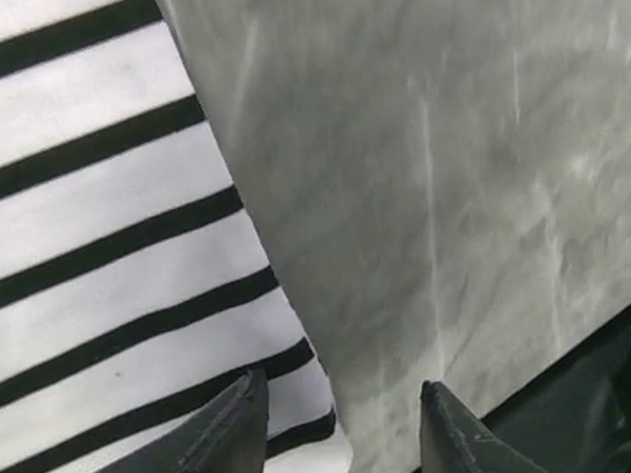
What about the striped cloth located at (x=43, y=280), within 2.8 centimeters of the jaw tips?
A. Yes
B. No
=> B
